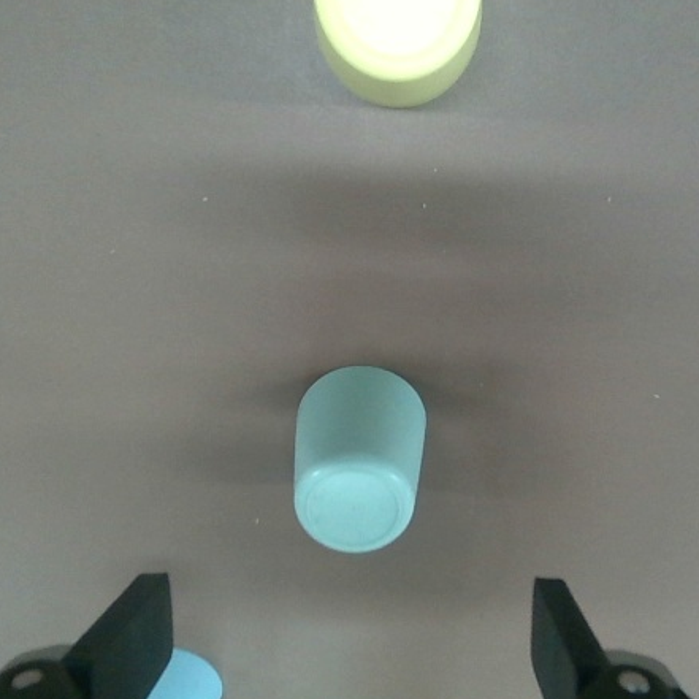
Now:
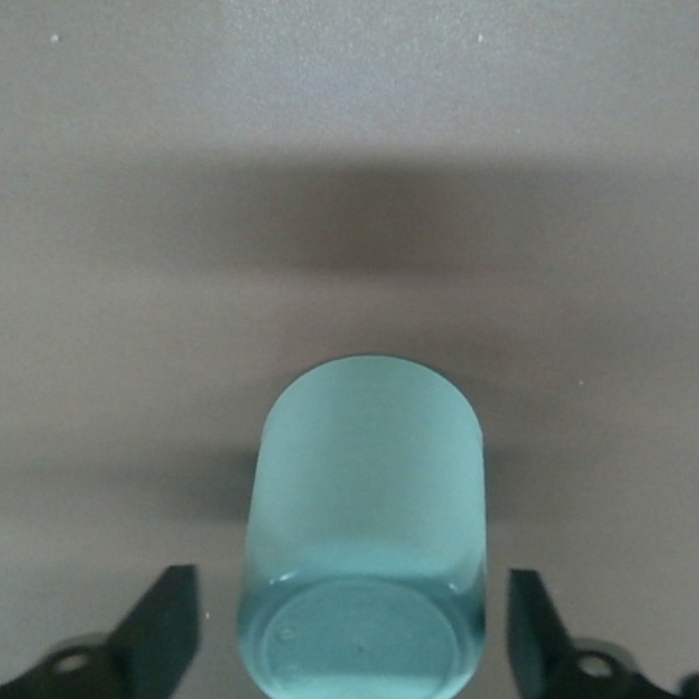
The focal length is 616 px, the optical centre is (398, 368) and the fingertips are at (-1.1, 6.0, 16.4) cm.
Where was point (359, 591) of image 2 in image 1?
[358, 480]
